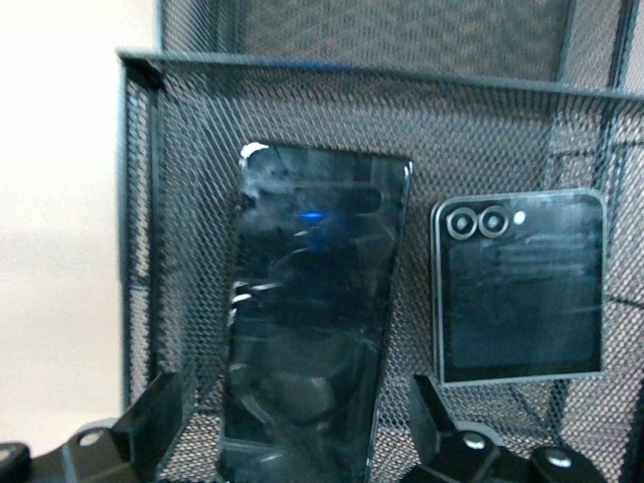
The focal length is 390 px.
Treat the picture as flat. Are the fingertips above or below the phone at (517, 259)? below
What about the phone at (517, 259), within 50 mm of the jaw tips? no
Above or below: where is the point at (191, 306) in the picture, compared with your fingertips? above
